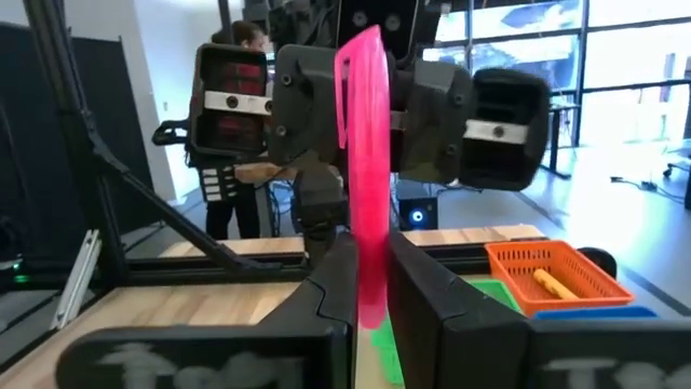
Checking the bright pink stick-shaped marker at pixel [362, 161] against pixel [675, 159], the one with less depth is the bright pink stick-shaped marker at pixel [362, 161].
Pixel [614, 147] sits 4101 mm from the camera.
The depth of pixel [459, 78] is 172 mm.
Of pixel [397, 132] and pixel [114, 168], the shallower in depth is pixel [397, 132].
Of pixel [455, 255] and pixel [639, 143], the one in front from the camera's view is pixel [455, 255].
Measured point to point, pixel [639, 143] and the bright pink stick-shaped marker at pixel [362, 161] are 5276 mm apart.
